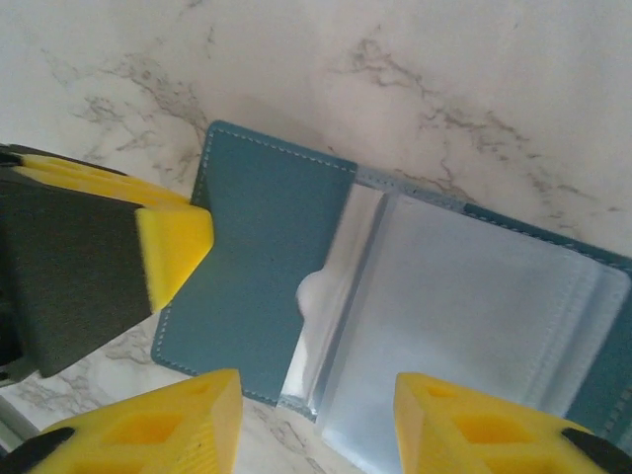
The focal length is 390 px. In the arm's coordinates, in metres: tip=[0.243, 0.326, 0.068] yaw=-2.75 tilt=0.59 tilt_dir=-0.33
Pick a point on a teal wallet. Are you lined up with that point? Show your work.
Teal wallet: pixel (457, 291)
Where the gripper would land: (382, 335)
Offset right in the image ≈ 0.025 m
Offset up in the image ≈ 0.018 m
Image right, in the arm's axes = (cos(yaw), sin(yaw)) = (cos(-2.75), sin(-2.75)) = (-0.924, -0.382)
Image up, in the arm's axes = (-sin(yaw), cos(yaw)) = (0.382, -0.924)
Move = offset right × image right + offset up × image up = 0.025 × (-0.924, -0.382) + 0.018 × (0.382, -0.924) = (-0.016, -0.026) m
New position = tip + move = (0.243, 0.326) + (-0.016, -0.026) = (0.227, 0.300) m
Length of the move = √((-0.016)² + (-0.026)²) = 0.031 m
Lined up (within 0.02 m)? 0.031 ≥ 0.02, so no
